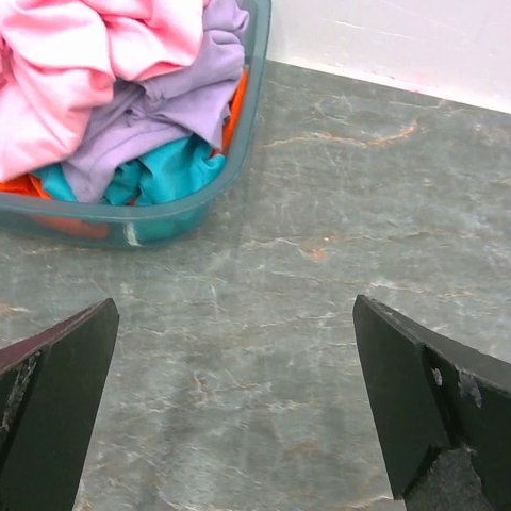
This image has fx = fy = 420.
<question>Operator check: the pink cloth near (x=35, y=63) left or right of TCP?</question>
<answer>left</answer>
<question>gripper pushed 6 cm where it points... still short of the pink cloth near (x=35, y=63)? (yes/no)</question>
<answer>yes</answer>
